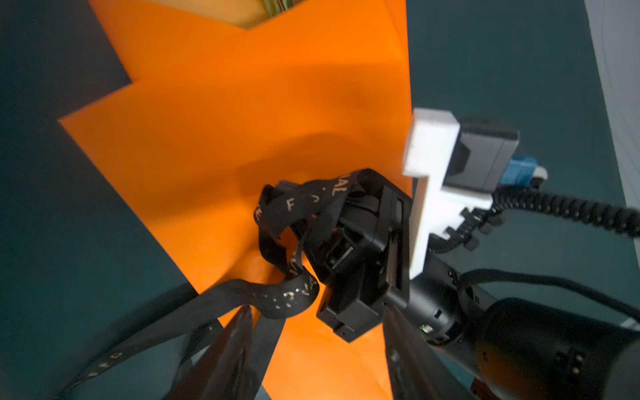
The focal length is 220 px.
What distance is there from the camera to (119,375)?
0.18 m

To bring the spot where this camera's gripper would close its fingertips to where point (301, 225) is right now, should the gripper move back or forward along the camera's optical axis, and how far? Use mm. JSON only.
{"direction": "forward", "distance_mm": 72}

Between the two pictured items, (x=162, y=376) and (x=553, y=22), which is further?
(x=553, y=22)

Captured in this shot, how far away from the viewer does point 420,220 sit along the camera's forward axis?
0.408 feet

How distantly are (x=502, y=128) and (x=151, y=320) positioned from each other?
27.4cm

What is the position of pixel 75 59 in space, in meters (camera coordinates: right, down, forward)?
(-0.199, -0.104, 0.184)

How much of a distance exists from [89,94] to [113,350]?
0.20m

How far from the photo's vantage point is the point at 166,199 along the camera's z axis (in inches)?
7.51

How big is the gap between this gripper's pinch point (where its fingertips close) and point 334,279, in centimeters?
6.8

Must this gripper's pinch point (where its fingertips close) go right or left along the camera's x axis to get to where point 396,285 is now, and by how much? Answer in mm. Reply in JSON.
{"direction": "right", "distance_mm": 48}

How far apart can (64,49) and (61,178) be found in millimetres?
98

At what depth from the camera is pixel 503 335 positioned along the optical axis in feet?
0.40

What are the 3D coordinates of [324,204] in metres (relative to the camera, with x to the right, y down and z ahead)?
(0.005, 0.006, 0.155)

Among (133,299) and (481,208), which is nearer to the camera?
(481,208)

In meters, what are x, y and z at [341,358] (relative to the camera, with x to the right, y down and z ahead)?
(0.025, 0.158, 0.232)

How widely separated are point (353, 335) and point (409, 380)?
84 millimetres

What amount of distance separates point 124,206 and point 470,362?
0.28 metres

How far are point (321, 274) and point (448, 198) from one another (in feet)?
0.32

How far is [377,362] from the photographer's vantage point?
0.24m

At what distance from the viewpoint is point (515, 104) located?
1.048ft

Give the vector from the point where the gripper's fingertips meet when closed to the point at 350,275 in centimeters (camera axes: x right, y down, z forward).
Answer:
(2.4, 0.0, 5.8)

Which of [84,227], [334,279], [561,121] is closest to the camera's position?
[334,279]

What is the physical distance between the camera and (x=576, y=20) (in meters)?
0.36

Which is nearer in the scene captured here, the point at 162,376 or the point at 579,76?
the point at 162,376

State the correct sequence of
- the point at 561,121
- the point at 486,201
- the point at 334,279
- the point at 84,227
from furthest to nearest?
1. the point at 561,121
2. the point at 84,227
3. the point at 334,279
4. the point at 486,201

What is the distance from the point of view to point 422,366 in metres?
0.06

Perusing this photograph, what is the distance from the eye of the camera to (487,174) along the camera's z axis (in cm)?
10.4
